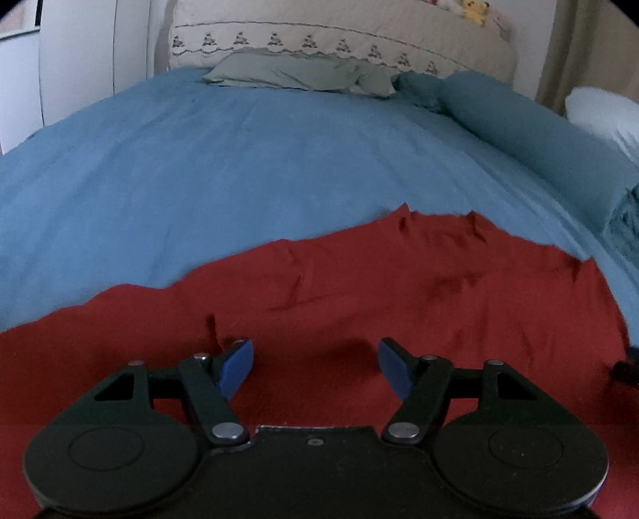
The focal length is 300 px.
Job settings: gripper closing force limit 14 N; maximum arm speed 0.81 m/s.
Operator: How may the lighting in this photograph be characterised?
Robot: Soft and fairly even
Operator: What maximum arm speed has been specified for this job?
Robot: 0.81 m/s
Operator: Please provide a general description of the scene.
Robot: The view shows a bed with a blue cover, on which a red piece of fabric is spread in the foreground. A cream-coloured padded piece with a decorative pattern stands at the far end, with a grey-green pillow in front of it and a bluish roll of bedding along the right side. The black fingers of a gripper with blue pads are visible at the bottom of the image.
Operator: At what distance from the camera does the dark red garment at (399, 287) appear? In cm, please.
Robot: 18.8cm
Operator: the depth at the cream headboard at (339, 36)? In cm, please.
Robot: 101.7cm
Operator: Depth difference? the rolled blue duvet at (539, 135) vs. the spot at pixel (165, 315). In cm, please.
Robot: 36.4cm
Operator: Distance from camera to the grey-green pillow at (299, 74): does it exceed 47cm? Answer yes or no.
Robot: Yes
